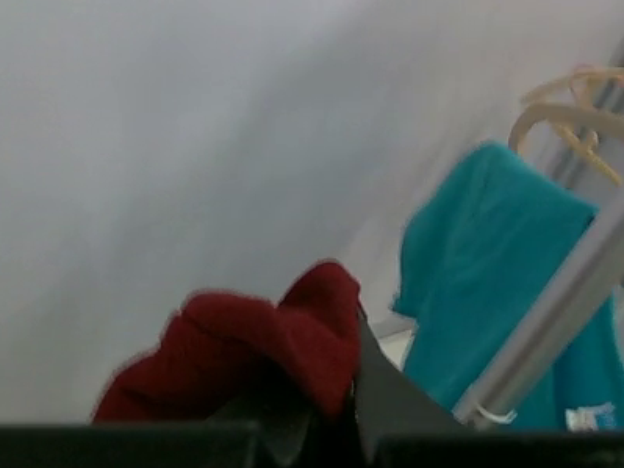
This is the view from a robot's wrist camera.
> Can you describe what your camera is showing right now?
A teal piece of fabric hangs near a grey metal bar and pale hangers on the right, with bunched dark red cloth at the bottom in front of a plain light wall.
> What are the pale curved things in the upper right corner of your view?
They look like clothes hangers.
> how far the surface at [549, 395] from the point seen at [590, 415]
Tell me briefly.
Estimated: 0.9 in.
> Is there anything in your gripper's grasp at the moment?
Yes, I appear to be holding a bunched piece of dark red cloth.
